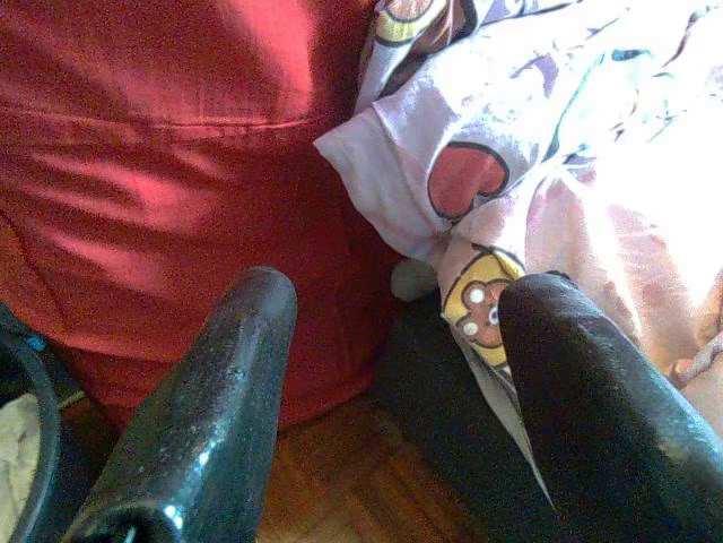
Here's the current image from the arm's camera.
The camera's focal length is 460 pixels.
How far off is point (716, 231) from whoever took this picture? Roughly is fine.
about 31 centimetres
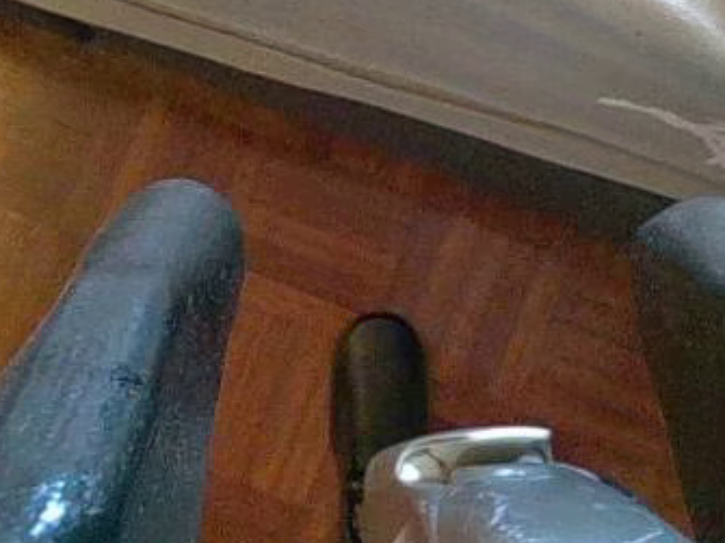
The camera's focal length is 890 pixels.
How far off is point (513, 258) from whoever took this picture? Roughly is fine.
about 68 centimetres
